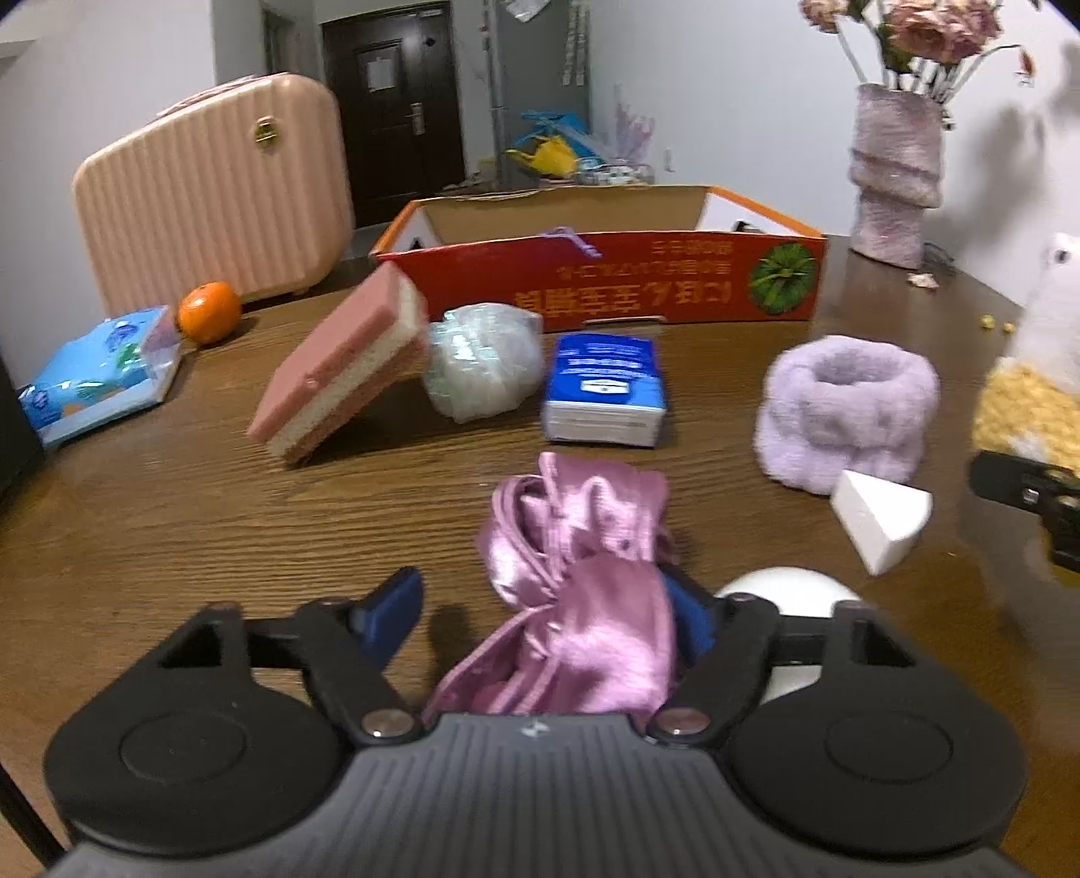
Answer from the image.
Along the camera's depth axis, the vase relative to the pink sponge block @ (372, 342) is farther.
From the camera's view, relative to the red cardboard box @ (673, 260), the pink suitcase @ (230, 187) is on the left.
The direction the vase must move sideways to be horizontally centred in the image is left.
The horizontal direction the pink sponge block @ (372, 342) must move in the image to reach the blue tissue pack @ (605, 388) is right.
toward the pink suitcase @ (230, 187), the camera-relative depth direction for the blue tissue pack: farther
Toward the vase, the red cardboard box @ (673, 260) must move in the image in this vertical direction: up.
